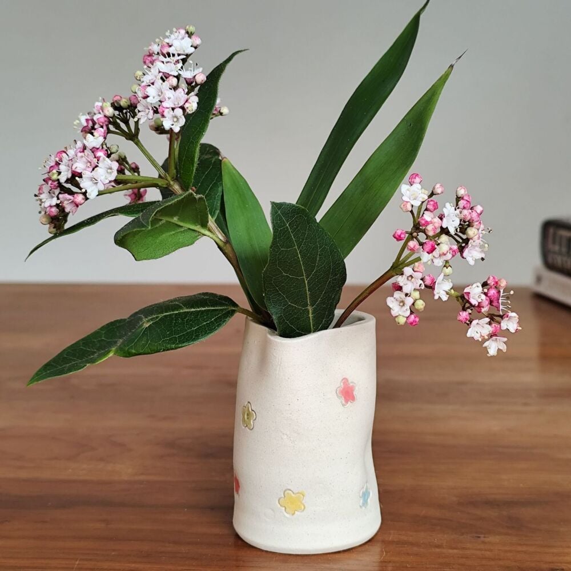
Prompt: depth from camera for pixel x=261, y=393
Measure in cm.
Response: 49.8 cm

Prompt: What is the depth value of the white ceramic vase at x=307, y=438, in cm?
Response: 49.5 cm

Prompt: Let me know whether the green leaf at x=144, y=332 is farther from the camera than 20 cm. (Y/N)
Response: Y

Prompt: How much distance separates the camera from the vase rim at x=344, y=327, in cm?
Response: 49.7 cm

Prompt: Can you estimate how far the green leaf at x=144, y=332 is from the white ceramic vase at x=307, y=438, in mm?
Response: 87 mm

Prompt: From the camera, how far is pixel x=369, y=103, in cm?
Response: 50.8 cm

